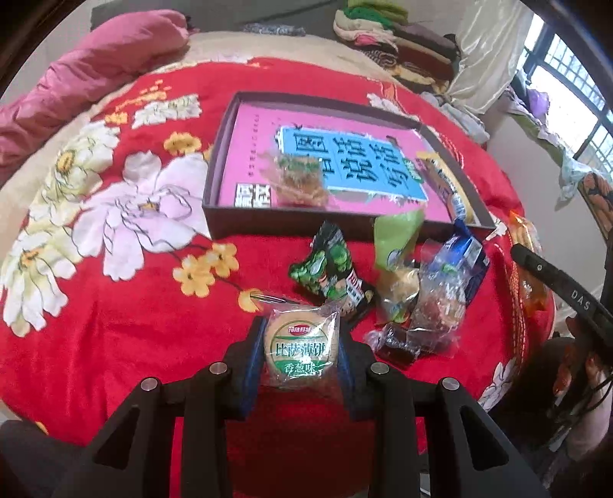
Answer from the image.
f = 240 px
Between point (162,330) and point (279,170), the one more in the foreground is point (162,330).
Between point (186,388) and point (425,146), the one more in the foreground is point (186,388).
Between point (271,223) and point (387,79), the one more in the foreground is point (271,223).
